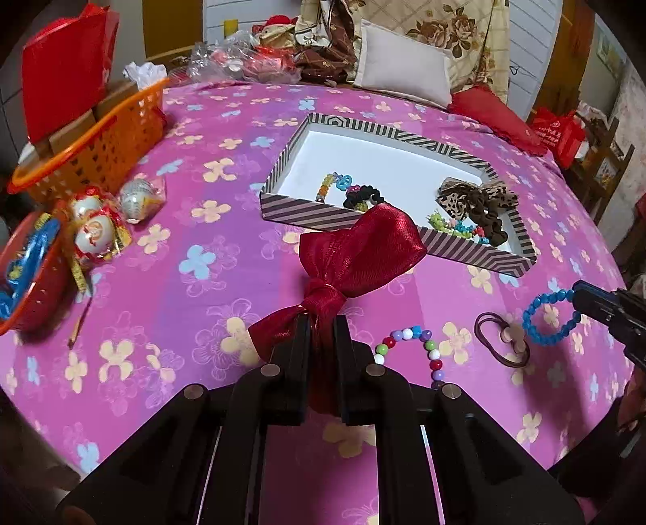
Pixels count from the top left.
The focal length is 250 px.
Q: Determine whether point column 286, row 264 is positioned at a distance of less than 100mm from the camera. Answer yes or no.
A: no
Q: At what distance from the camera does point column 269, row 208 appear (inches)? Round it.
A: About 9in.
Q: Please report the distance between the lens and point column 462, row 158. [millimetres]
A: 352mm, roughly.
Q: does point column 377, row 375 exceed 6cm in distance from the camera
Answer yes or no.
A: yes
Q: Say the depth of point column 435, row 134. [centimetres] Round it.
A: It's roughly 45cm from the lens.
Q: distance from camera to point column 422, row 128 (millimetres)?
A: Close to 437mm.
